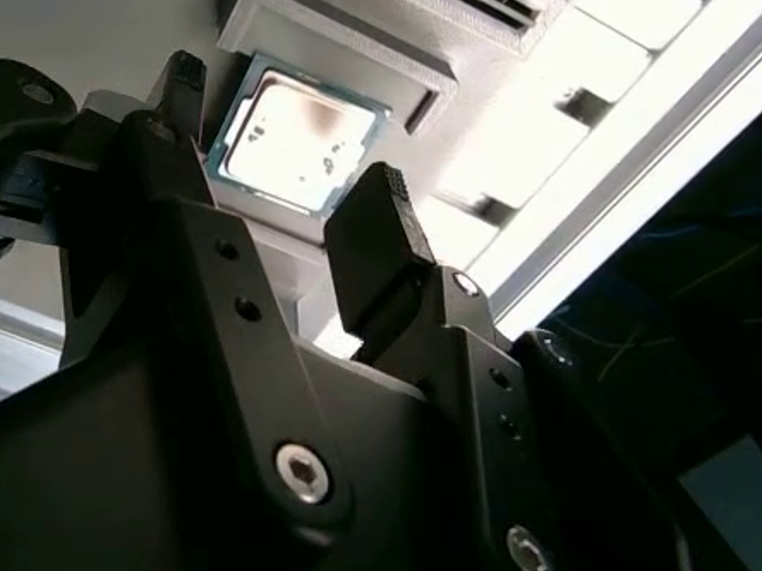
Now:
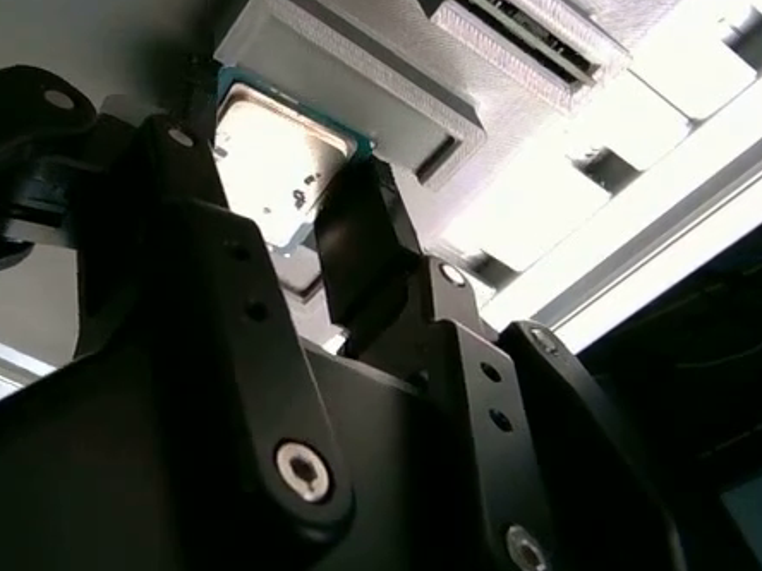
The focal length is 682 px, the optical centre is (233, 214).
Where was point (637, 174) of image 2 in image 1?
[610, 106]
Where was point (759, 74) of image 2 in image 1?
[704, 3]
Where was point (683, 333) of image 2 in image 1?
[748, 285]
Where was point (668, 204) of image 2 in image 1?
[644, 131]
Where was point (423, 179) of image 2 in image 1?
[410, 130]
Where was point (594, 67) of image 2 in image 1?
[536, 12]
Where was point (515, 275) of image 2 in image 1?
[515, 212]
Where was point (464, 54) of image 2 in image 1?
[424, 16]
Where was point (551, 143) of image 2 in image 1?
[530, 88]
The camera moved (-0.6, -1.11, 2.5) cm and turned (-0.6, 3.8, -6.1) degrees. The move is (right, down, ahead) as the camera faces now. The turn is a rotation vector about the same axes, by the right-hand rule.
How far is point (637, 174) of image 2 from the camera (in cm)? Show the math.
In image 1: (610, 106)
Lens distortion: small
With the camera's turn undone = (610, 106) rotated by (0.6, -3.8, 6.1) degrees = (563, 139)
Disparity in x = 563 - 637 = -74 px
Pixels from centre = 563 - 233 = 330 px
Depth = (focal length × move right - pixels from centre × move ahead) / disparity = (682 × (-0.6) - 330 × 2.5) / (-74) = (-409.2 - 825) / (-74) = -1234.2 / (-74) = 16.7 cm
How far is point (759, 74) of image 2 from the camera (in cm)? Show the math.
In image 1: (704, 3)
Lens distortion: too large to triangulate
Depth ≈ 15.1 cm
